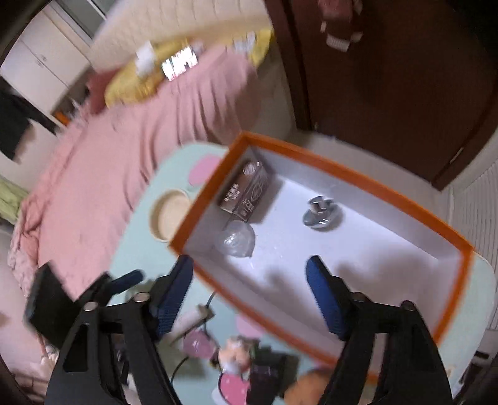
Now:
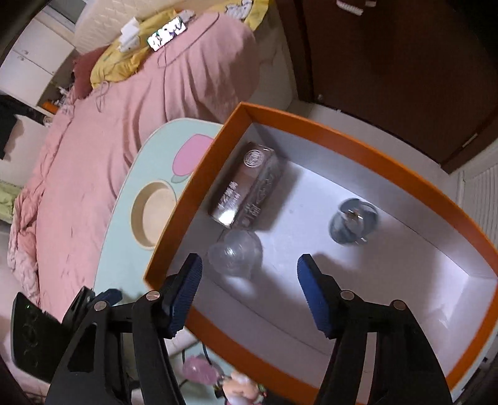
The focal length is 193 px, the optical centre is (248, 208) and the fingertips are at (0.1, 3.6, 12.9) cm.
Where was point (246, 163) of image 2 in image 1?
[244, 172]
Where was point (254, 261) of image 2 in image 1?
[248, 246]
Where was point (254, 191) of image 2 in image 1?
[249, 192]
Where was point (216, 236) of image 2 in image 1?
[222, 225]
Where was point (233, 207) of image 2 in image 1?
[235, 200]
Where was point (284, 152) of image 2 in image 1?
[272, 168]
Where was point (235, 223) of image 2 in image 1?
[236, 212]
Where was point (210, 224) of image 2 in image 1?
[219, 212]
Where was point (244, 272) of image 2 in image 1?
[241, 253]
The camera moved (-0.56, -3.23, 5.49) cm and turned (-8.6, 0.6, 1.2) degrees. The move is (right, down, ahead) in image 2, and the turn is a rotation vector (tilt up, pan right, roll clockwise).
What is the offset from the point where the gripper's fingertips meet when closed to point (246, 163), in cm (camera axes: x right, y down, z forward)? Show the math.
In image 1: (244, 172)
Lens distortion: small
Corrected for the turn = (244, 172) rotated by (8.6, -0.6, -1.2) degrees = (241, 141)
Shift in y = 141 - 163 = -22 px
Pixels from centre = 141 - 208 = -67 px
Depth = (focal length * move down - pixels from centre * move ahead) / shift = (193 * (-3.23) - (-67) * 5.49) / (-22) = (-623.39 - (-367.83)) / (-22) = -255.56 / (-22) = 11.6 cm
Right of the camera = (x - centre x) * depth / focal length = (246 - 248) * 11.6 / 193 = -0.1 cm
Down from the camera = (y - centre y) * depth / focal length = (163 - 208) * 11.6 / 193 = -2.7 cm
From the fingertips = (right, down, depth) - fingertips = (-0.1, -2.7, 11.6) - (0.1, 3.6, 12.9) = (-0.2, -6.3, -1.3) cm
Between the fingers? no
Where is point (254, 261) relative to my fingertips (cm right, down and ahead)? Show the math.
In image 1: (248, 246)
Lens distortion: small
Corrected for the turn = (248, 246) rotated by (8.6, -0.6, -1.2) degrees = (246, 217)
Shift in y = 217 - 261 = -44 px
Pixels from centre = 217 - 208 = 9 px
Depth = (focal length * move down - pixels from centre * move ahead) / shift = (193 * (-3.23) - 9 * 5.49) / (-44) = (-623.39 - 49.41) / (-44) = -672.8 / (-44) = 15.3 cm
Right of the camera = (x - centre x) * depth / focal length = (254 - 248) * 15.3 / 193 = 0.5 cm
Down from the camera = (y - centre y) * depth / focal length = (261 - 208) * 15.3 / 193 = 4.2 cm
From the fingertips = (right, down, depth) - fingertips = (0.5, 4.2, 15.3) - (0.1, 3.6, 12.9) = (0.4, 0.6, 2.4) cm
Between the fingers? no
